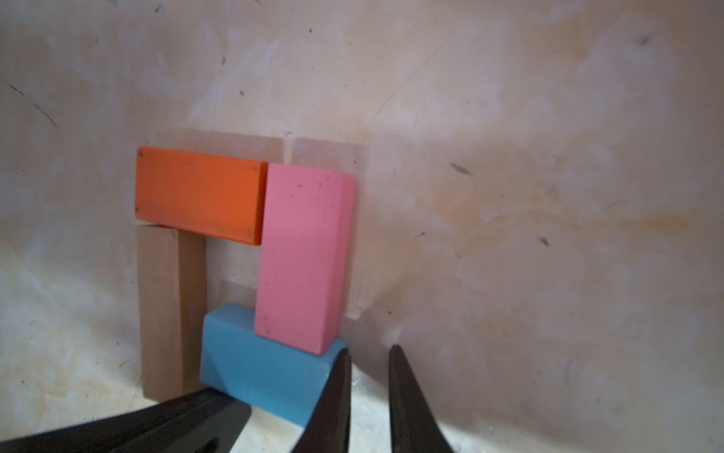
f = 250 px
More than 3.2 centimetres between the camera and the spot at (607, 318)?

yes

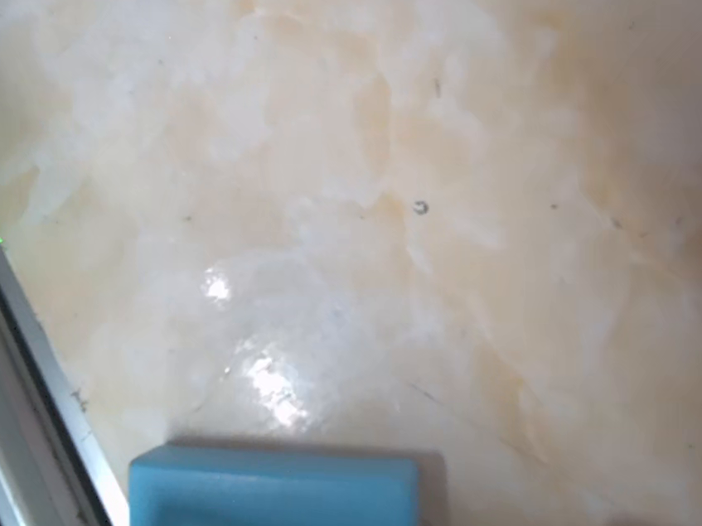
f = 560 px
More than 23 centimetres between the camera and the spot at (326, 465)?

no

